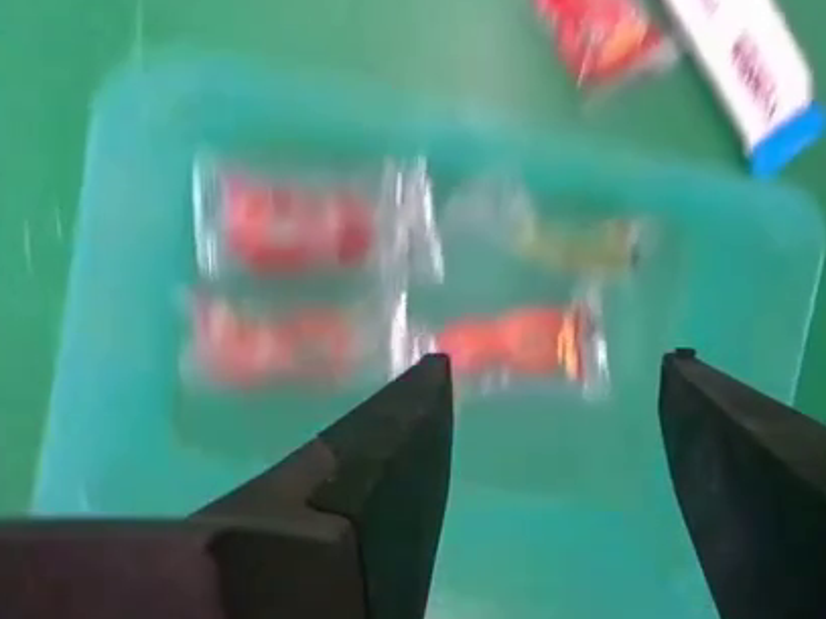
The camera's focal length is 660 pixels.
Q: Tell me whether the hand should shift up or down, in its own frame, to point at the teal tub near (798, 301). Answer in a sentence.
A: In gripper coordinates, the vertical direction toward the teal tub near (798, 301) is down.
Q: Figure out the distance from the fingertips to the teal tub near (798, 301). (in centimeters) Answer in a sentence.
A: The straight-line distance between the gripper tips and the teal tub near (798, 301) is 18.1 centimeters.
